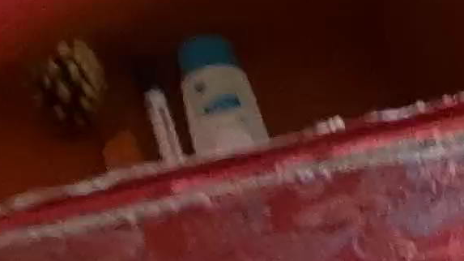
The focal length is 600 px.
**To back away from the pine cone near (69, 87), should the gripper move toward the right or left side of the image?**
right

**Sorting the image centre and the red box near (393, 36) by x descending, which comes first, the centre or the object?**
the object

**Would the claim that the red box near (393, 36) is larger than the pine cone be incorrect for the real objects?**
no

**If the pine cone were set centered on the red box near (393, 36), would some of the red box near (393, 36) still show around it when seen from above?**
yes

